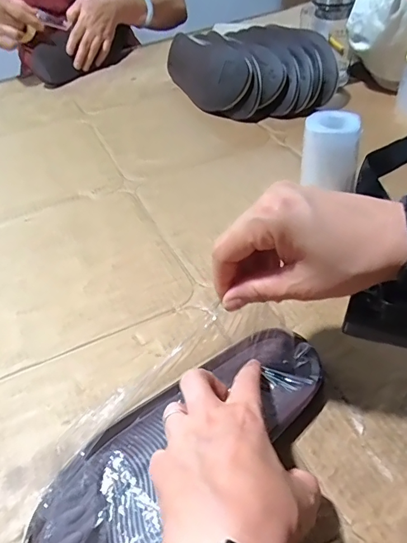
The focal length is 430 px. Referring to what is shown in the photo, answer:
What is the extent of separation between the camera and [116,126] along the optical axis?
712 mm

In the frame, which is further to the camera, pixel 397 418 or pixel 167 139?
pixel 167 139

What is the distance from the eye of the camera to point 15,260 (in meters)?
0.489

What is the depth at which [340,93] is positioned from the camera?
735 millimetres

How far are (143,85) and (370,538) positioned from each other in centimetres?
79.0

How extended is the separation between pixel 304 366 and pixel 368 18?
56.9 cm

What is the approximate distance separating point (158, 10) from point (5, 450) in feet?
3.169

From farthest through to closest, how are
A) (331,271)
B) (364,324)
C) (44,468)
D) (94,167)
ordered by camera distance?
1. (94,167)
2. (44,468)
3. (364,324)
4. (331,271)

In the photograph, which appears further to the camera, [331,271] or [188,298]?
[188,298]

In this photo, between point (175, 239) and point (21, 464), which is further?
point (175, 239)

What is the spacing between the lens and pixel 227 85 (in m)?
0.674

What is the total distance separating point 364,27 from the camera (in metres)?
0.649

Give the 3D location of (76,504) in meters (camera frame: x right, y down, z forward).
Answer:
(-0.085, 0.155, 0.285)

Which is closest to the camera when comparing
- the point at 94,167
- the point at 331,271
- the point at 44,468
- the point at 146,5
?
the point at 331,271

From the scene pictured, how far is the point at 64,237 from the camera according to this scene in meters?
0.518

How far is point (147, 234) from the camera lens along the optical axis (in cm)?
50.6

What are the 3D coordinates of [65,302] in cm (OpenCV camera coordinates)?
(-13.9, 3.1, 43.1)

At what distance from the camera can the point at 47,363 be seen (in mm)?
379

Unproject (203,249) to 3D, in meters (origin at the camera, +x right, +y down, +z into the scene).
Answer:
(0.000, -0.024, 0.473)

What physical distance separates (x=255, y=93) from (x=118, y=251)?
0.365 meters

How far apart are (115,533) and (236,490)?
0.118 meters

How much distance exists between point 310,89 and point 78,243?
1.428 feet

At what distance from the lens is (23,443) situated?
330 millimetres
